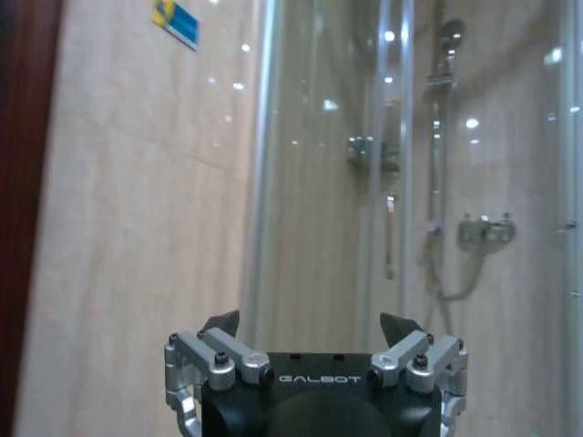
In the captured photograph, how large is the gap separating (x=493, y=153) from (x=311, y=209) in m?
0.915

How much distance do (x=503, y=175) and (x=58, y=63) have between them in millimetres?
1470

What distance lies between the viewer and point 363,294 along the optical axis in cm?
72.9

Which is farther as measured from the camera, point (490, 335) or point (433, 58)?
point (433, 58)

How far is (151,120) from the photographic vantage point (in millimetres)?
669

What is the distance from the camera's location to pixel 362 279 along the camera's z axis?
741 mm

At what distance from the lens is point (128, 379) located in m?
0.631

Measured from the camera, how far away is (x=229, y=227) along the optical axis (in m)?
0.845

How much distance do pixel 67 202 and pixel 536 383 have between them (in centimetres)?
149.8

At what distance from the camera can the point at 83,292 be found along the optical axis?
56.6 cm

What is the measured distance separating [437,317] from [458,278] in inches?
6.12

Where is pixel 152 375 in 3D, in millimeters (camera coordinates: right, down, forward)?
(-330, 264, 671)

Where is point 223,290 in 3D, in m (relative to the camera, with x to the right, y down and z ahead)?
(-0.206, 0.146, 0.830)

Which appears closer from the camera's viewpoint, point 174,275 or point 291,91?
point 174,275

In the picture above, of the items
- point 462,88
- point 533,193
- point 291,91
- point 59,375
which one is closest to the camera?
point 59,375

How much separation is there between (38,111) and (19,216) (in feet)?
0.446

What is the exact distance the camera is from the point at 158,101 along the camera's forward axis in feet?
2.233

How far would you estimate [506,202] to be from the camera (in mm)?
1219

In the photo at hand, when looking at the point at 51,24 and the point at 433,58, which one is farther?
the point at 433,58

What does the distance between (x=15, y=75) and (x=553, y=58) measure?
65.63 inches

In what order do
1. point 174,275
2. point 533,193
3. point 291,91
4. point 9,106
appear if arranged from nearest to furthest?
point 9,106
point 174,275
point 291,91
point 533,193

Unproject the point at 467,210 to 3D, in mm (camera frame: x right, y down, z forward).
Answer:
(741, -34, 1290)

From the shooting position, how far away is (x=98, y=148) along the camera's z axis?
58.6 centimetres
